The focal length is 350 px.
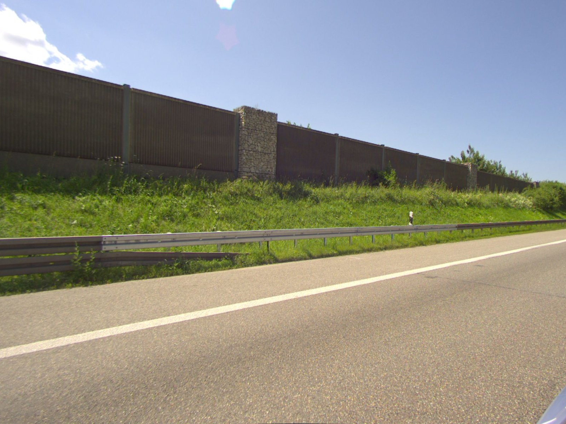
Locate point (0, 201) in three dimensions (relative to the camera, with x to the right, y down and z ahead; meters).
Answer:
(-7.50, -0.26, 9.68)

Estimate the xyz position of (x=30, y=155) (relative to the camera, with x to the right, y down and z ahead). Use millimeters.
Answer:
(-8066, -1737, 11610)

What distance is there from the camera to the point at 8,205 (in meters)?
9.68

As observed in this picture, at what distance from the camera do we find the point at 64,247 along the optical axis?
6.90 metres

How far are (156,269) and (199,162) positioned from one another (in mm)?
8503

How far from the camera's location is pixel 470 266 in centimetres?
886

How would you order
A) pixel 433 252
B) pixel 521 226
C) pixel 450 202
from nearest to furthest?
pixel 433 252 < pixel 521 226 < pixel 450 202

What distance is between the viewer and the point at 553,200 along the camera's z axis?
4138cm

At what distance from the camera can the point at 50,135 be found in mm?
12000

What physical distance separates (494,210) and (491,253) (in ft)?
72.8

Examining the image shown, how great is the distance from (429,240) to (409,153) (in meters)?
13.6

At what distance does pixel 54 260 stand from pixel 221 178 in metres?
9.77

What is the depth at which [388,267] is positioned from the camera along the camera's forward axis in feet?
28.9

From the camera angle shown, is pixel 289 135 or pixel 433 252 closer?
pixel 433 252

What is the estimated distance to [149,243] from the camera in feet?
25.8

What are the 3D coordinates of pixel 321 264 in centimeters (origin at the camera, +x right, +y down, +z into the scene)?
(102, 134, 939)

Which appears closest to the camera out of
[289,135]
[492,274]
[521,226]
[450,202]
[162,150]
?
[492,274]

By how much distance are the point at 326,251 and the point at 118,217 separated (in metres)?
6.51

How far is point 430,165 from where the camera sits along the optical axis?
29.0 meters

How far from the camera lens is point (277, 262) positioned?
9.62 meters

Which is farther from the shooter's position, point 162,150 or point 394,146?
point 394,146

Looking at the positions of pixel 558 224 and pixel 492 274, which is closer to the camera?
pixel 492 274

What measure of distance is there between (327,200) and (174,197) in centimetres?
788
